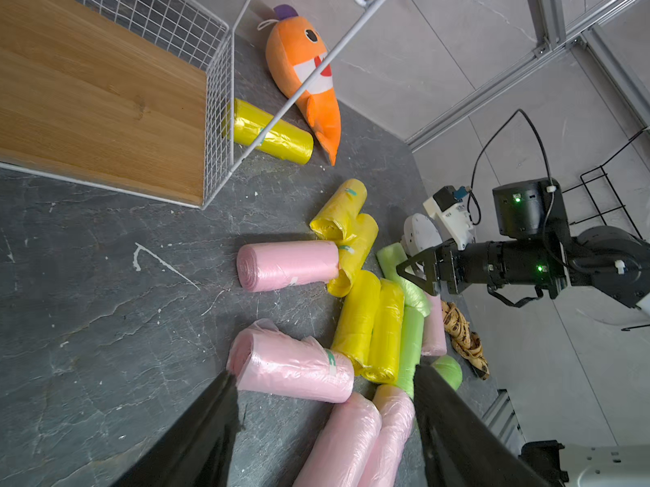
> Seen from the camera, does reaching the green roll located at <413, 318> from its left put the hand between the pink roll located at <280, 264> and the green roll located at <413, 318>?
yes
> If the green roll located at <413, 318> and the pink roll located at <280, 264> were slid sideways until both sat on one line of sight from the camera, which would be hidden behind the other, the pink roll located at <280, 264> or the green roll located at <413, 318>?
the green roll
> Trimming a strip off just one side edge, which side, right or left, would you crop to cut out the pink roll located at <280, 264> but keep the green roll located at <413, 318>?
left
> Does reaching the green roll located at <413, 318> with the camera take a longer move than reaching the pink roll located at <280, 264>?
yes
